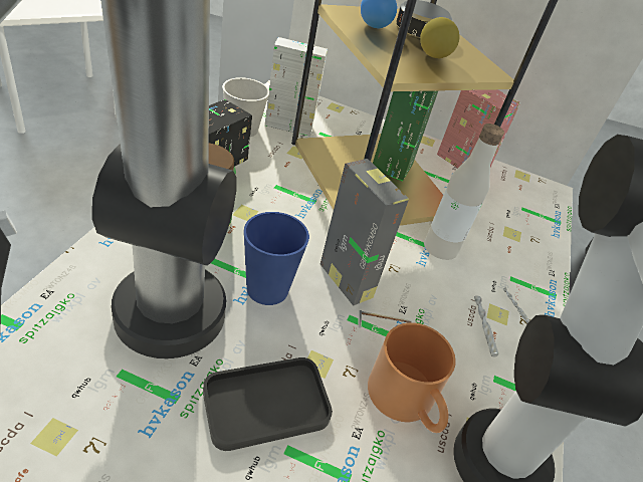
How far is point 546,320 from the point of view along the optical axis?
494 mm

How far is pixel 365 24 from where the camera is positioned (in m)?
0.85

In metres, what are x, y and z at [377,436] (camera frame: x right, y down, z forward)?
(0.065, 0.229, 0.635)

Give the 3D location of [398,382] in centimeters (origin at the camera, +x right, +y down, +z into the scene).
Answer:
(8.7, 16.0, 61.1)

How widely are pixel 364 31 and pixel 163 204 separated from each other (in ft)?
1.54

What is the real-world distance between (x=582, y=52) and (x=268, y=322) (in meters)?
0.83

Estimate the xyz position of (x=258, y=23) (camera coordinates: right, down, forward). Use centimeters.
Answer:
(-25.4, -88.1, 220.8)

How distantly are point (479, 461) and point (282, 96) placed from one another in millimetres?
728

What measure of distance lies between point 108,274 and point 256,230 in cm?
21.0

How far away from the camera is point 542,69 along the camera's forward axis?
3.646 ft

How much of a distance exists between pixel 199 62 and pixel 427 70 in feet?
1.38

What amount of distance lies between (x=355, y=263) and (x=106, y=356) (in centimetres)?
33.1

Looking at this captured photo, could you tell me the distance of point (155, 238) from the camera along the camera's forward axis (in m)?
0.55

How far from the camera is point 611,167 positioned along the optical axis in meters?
0.44

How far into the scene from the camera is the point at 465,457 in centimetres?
59.9

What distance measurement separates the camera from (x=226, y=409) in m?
0.62

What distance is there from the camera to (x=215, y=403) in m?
0.63

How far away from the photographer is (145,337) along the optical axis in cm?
63.8
